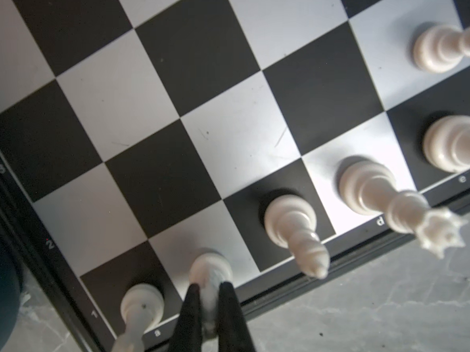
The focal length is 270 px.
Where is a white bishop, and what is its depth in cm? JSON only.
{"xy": [290, 217], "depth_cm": 9.8}
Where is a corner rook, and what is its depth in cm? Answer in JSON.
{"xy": [142, 304], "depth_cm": 10.9}
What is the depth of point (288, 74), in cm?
10.2
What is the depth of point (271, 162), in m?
0.11
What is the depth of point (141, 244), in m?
0.11
